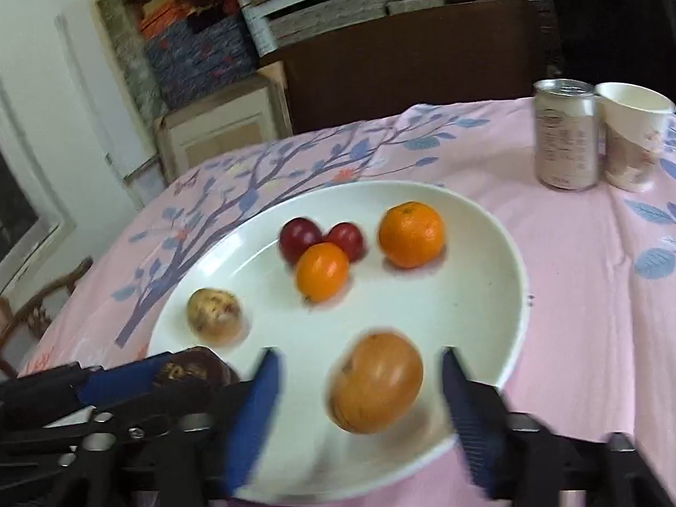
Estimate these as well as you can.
In the real world, how wide is the orange fruit @ (411, 229) in centimetres? No need to be exact. -> 5 cm
How far into the scene is the orange fruit @ (411, 229), counting from the camera in centimetres? No need to be exact. -> Somewhere near 22 cm.
